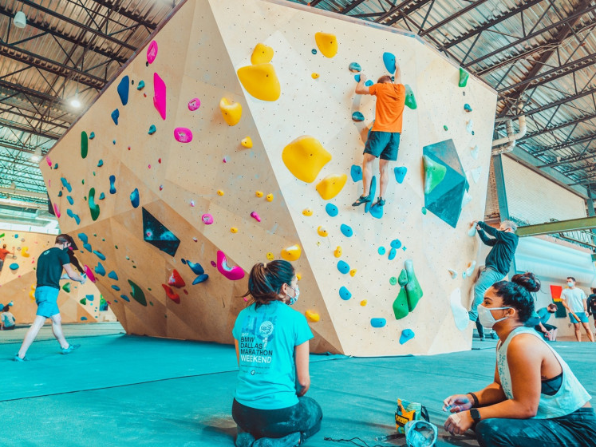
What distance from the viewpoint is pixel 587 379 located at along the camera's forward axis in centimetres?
336

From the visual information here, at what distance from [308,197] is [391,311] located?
1564mm

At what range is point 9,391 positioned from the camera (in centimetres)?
251

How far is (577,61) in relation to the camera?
1014 cm

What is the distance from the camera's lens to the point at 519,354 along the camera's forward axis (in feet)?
4.98

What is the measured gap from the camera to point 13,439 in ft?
5.34

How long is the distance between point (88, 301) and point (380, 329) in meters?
13.2

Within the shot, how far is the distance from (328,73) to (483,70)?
28.3ft

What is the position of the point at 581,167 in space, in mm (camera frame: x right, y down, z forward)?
(12058, -2413, 18351)

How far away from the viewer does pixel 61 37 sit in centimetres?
891

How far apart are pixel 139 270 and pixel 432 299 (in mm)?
3949

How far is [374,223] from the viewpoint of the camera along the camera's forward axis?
4.34 meters

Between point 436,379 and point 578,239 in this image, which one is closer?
point 436,379

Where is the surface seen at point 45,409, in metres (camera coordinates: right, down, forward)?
(-1.41, 1.04, 2.11)

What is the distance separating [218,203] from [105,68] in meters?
8.56

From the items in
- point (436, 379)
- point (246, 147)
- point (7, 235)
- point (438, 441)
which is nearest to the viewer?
point (438, 441)

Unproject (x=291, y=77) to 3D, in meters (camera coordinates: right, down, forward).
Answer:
(-0.07, -1.45, 4.00)

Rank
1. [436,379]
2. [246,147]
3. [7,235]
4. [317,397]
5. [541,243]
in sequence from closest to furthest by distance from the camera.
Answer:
1. [317,397]
2. [436,379]
3. [246,147]
4. [7,235]
5. [541,243]

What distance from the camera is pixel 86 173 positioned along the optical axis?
228 inches

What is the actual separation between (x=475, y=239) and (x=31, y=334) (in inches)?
214

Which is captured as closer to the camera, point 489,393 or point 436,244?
point 489,393

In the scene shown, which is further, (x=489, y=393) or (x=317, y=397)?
(x=317, y=397)

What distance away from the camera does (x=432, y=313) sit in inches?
189
